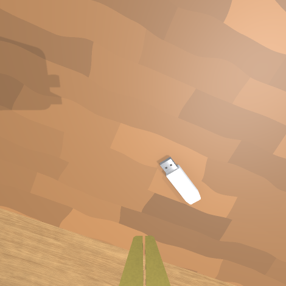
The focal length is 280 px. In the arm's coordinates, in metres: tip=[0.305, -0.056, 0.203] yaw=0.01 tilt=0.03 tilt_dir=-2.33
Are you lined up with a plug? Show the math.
Plug: at (180, 180)
Going straight down, the gripper lands at: (145, 118)
Error right in the image ≈ 0.031 m
Error up in the image ≈ -0.059 m
Image right, in the arm's axes = (cos(yaw), sin(yaw)) = (cos(0.01), sin(0.01)) = (1.000, 0.010)
Image up, in the arm's axes = (-sin(yaw), cos(yaw)) = (-0.010, 1.000)
Move = error right × image right + error up × image up = 0.031 × (1.000, 0.010) + (-0.059) × (-0.010, 1.000) = (0.032, -0.059) m
Target = tip + move = (0.305, -0.056) + (0.032, -0.059) = (0.337, -0.115) m
Length of the move = √(0.032² + (-0.059)²) = 0.067 m
Lined up (within 0.02 m)? 0.067 ≥ 0.02, so no
